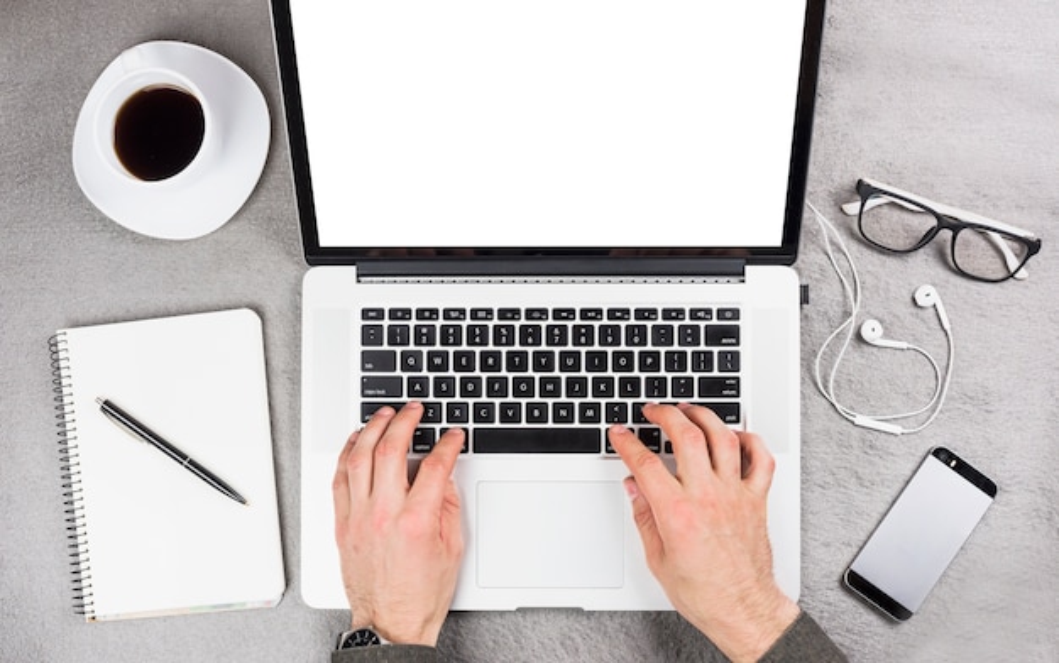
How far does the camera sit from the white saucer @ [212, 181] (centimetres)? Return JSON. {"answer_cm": 100.2}
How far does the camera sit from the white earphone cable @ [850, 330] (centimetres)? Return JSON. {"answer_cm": 102.3}
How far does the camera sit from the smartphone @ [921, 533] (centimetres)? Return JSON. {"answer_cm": 100.3}
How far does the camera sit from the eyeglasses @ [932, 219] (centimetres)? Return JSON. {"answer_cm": 102.8}
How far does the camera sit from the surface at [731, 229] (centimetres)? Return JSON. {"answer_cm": 97.1}
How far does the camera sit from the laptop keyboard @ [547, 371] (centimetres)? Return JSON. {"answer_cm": 98.0}
